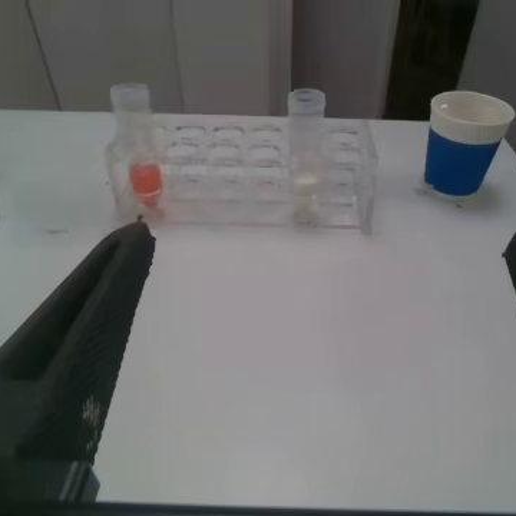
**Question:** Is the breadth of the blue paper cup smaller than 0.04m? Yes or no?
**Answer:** no

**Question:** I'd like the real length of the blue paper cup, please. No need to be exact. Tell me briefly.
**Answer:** Probably 0.11m.

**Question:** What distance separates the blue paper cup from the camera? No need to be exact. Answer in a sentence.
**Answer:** Its depth is about 0.44m.

